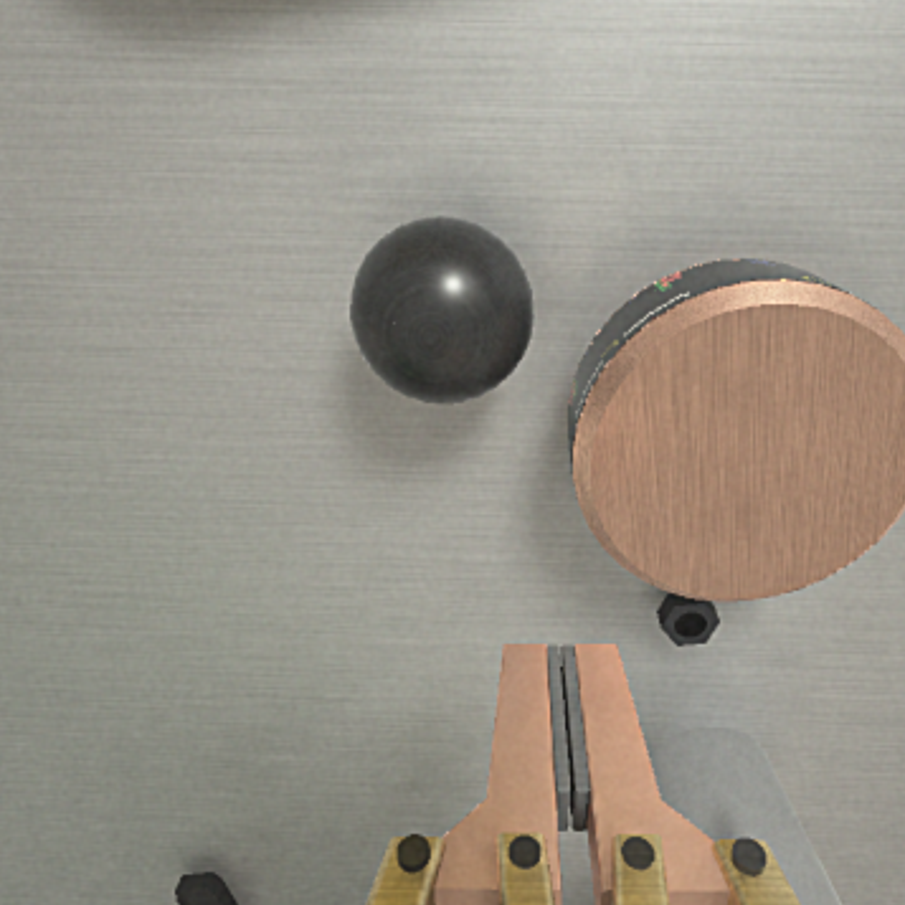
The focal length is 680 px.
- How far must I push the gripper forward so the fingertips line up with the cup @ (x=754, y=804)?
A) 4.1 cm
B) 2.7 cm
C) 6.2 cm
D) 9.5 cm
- A) 4.1 cm
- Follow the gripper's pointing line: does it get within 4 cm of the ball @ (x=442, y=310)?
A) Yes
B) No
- B) No
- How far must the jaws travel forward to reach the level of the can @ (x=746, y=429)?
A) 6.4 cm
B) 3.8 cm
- B) 3.8 cm
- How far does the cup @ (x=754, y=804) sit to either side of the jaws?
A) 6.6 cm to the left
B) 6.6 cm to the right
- B) 6.6 cm to the right
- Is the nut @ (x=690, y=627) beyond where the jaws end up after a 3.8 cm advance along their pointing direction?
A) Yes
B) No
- A) Yes
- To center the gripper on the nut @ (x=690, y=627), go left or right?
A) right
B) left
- A) right
